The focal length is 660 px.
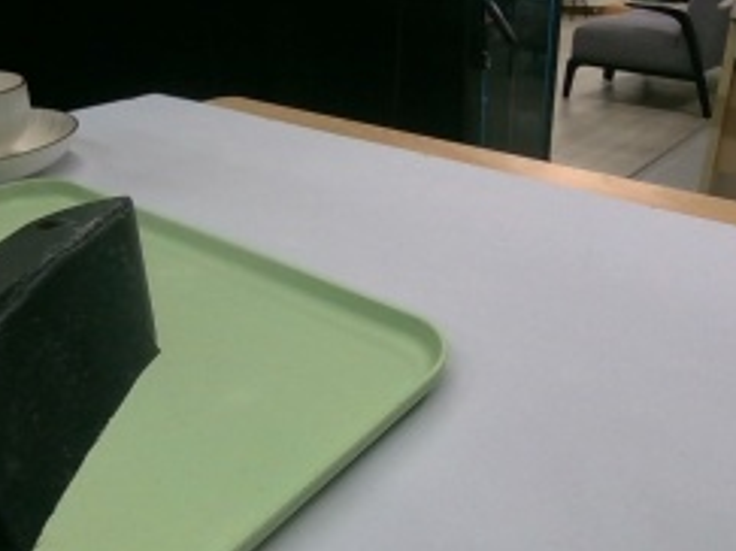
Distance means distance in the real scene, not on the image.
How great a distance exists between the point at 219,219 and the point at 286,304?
14.0 cm

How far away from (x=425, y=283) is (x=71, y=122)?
367mm

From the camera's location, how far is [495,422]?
0.867 feet

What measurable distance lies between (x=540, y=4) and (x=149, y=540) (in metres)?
1.779

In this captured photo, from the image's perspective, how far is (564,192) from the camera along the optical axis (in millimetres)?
482

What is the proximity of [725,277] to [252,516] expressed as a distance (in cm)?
28.1

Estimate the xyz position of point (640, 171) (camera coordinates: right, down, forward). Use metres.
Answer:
(1.019, -0.390, 2.348)

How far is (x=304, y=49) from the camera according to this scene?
1.486 m

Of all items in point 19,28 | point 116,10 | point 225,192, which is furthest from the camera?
point 116,10

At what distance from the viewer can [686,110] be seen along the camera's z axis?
3059 millimetres

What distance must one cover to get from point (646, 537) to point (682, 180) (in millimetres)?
2318

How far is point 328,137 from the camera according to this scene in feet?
2.070

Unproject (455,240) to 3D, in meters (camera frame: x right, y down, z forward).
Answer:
(0.057, -0.023, 0.417)

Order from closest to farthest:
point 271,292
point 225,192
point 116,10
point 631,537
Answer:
point 631,537 < point 271,292 < point 225,192 < point 116,10

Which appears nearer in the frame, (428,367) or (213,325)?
(428,367)

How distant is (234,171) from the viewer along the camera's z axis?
0.557 m

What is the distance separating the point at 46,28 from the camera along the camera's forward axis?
103.8 centimetres

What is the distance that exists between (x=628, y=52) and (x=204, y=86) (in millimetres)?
2347

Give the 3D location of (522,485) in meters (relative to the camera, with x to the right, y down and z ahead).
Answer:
(0.055, 0.075, 0.233)

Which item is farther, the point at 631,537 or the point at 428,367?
the point at 428,367

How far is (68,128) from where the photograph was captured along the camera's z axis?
56.4 cm

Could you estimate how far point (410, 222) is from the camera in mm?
447

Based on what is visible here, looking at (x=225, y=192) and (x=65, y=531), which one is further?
(x=225, y=192)
